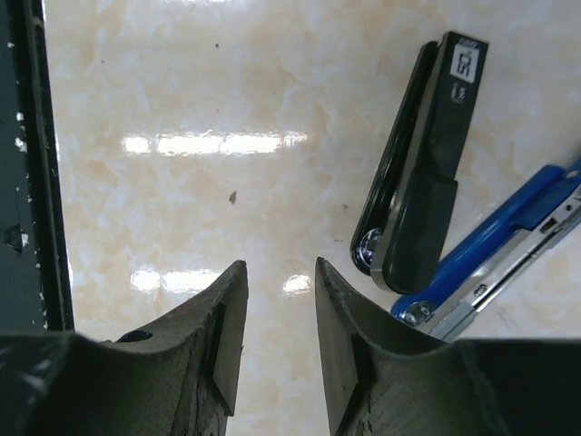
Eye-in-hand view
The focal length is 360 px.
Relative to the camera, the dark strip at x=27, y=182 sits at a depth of 242 mm.
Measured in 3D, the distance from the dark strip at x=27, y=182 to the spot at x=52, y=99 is 59 mm.
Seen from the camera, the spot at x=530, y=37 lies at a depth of 219 mm.
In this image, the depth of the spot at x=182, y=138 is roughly 236 mm.
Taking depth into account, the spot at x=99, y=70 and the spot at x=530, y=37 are 275 mm apart.
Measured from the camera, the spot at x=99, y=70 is 229 mm away.
